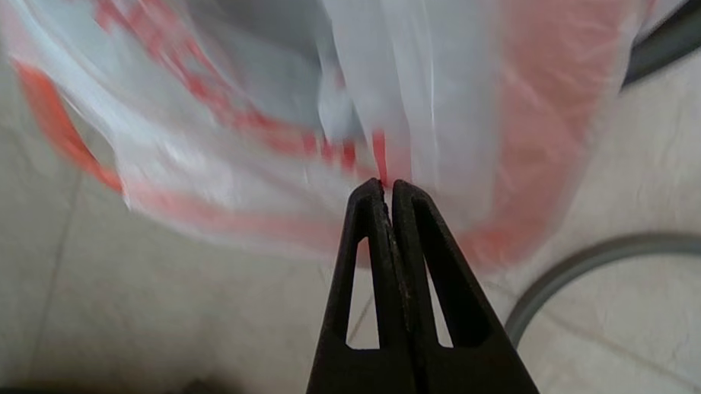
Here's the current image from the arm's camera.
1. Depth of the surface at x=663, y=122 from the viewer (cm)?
About 35.4 centimeters
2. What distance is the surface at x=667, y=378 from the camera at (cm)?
About 39.2 centimeters
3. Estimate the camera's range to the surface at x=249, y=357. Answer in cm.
About 47.0 centimeters
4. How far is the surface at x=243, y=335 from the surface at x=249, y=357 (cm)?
About 2.5 centimeters
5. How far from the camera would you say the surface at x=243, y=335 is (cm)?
About 46.6 centimeters
